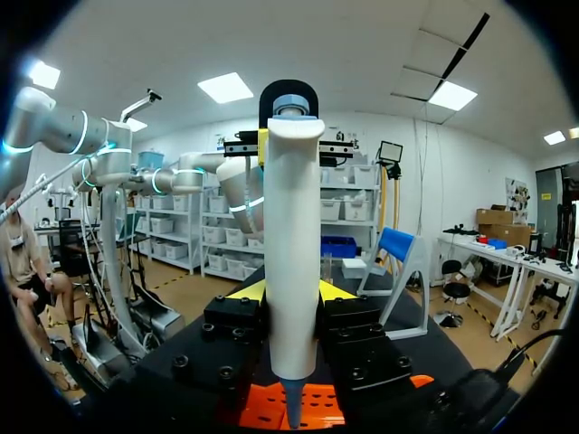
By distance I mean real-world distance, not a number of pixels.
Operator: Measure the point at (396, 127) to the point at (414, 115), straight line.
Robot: about 0.41 m
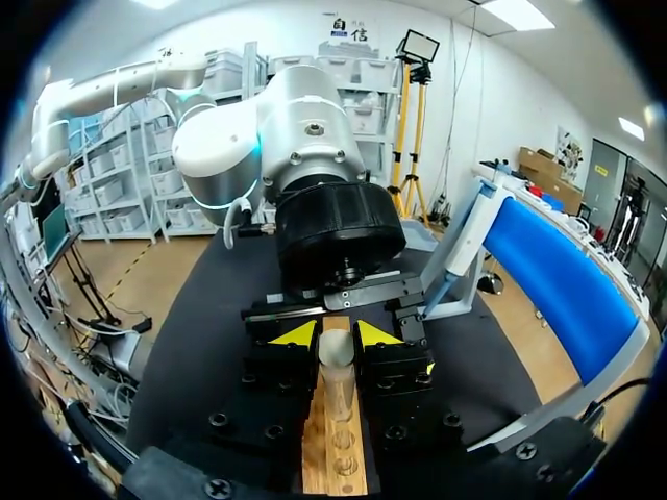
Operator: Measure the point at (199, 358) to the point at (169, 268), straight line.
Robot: about 1.83 m
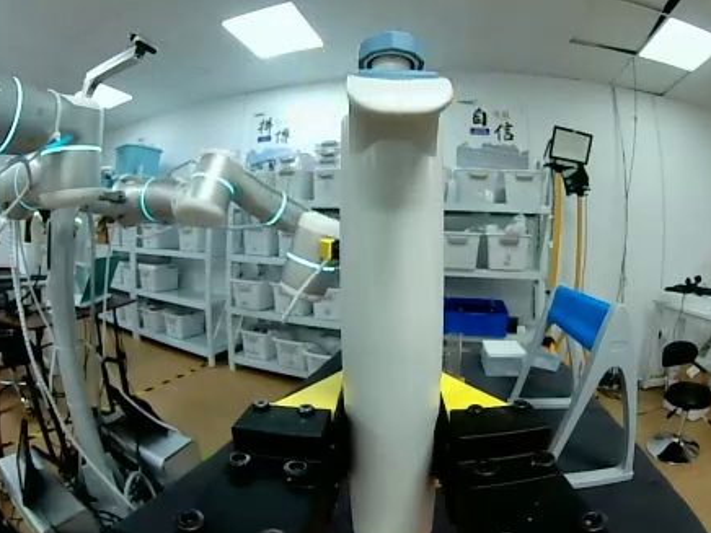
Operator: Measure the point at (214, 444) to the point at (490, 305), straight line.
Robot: about 2.09 m
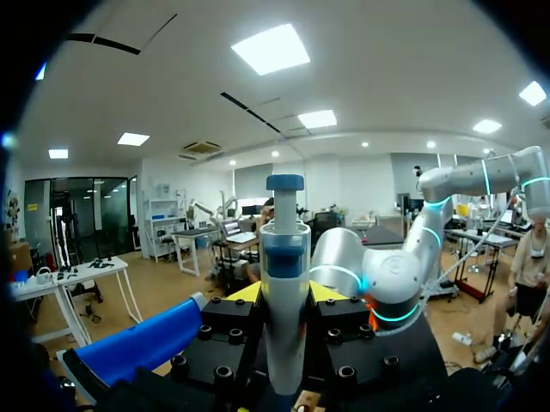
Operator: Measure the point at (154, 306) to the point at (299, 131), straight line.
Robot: about 3.94 m
